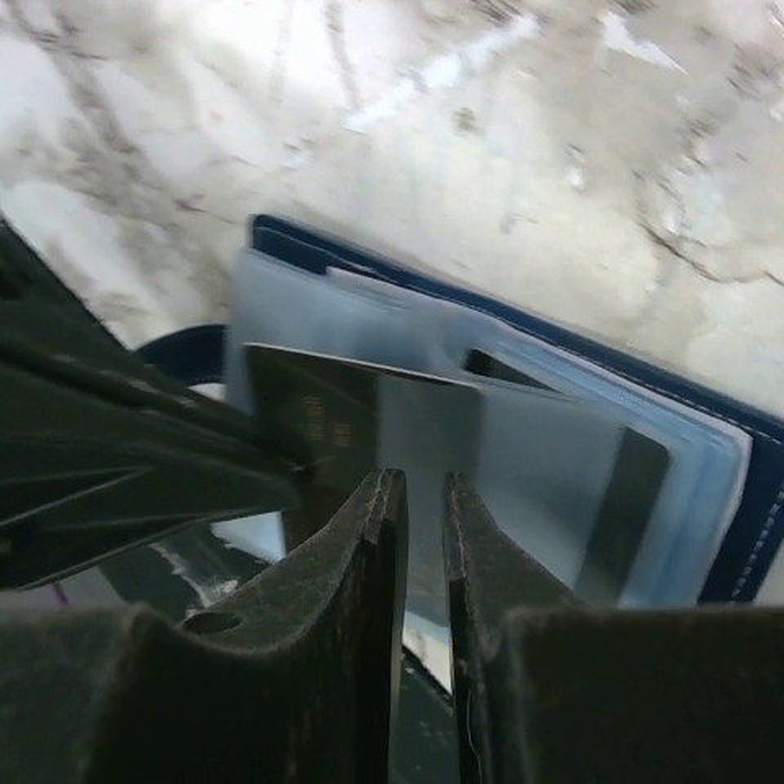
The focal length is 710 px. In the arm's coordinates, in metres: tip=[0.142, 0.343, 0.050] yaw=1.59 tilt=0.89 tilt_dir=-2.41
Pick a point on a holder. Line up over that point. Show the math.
Holder: at (765, 474)
Going straight down, the gripper lands at: (516, 444)
Gap right in the picture ≈ 0.059 m
Gap up in the picture ≈ 0.006 m, after correcting for the viewing angle (in raw pixels, the point is below the landing spot)
Picture right, in the arm's axes = (cos(yaw), sin(yaw)) = (cos(1.59), sin(1.59)) = (-0.019, 1.000)
Picture up, in the arm's axes = (-sin(yaw), cos(yaw)) = (-1.000, -0.019)
Move = gap right * picture right + gap up * picture up = 0.059 * (-0.019, 1.000) + 0.006 * (-1.000, -0.019) = (-0.007, 0.059) m
New position = tip + move = (0.142, 0.343) + (-0.007, 0.059) = (0.135, 0.402) m
Length of the move = sqrt((-0.007)^2 + 0.059^2) = 0.059 m
Lined up already (within 0.02 m)? 0.059 >= 0.02, so no
